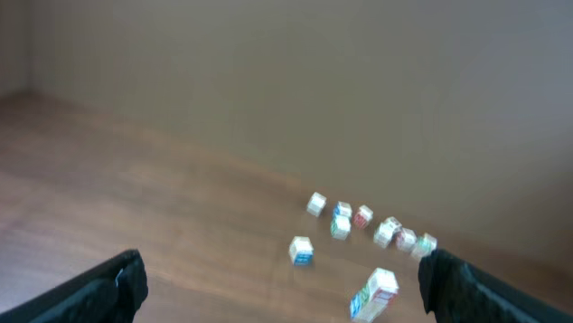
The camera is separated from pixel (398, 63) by 61.3 cm.
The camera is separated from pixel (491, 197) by 76.3 cm.
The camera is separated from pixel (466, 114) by 65.8 cm.
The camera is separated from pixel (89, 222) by 44.8 cm.
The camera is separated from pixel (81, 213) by 45.7 cm.
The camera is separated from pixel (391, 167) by 73.3 cm.
